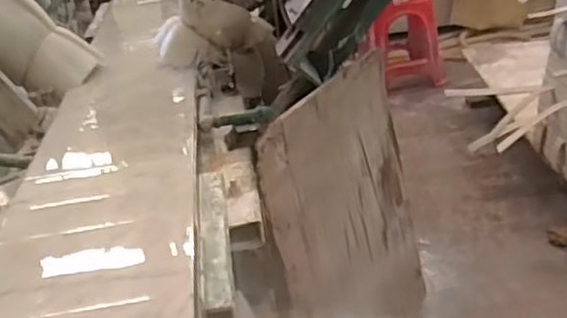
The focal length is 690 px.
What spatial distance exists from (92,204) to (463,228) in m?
1.38

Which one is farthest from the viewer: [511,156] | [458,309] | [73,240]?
[511,156]

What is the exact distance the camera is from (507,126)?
2.15m

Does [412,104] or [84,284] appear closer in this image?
[84,284]

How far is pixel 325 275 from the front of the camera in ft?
4.81

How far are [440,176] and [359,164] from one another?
37.44 inches

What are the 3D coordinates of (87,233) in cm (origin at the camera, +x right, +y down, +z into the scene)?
(-28.1, 10.7, 98.6)

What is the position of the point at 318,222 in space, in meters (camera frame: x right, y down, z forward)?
(0.074, 0.133, 1.435)

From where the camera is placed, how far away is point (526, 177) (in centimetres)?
231.9

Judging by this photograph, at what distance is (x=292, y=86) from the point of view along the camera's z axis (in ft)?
5.20

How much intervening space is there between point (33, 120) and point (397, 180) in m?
0.85

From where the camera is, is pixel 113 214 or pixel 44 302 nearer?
pixel 44 302

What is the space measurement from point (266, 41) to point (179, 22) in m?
0.21

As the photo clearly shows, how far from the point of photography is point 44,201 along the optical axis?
42.69 inches

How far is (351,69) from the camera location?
1.48m

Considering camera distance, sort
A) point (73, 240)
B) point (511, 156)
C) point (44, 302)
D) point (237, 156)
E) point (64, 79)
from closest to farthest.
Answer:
1. point (44, 302)
2. point (73, 240)
3. point (237, 156)
4. point (64, 79)
5. point (511, 156)

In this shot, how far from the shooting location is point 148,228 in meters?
0.99

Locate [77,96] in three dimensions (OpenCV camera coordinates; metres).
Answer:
(-0.455, -0.138, 1.512)

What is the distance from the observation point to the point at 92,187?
1.11 meters

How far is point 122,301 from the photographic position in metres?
0.84

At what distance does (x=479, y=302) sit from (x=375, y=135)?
0.58 metres

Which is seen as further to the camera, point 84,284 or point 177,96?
point 177,96

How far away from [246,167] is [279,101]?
35.0cm
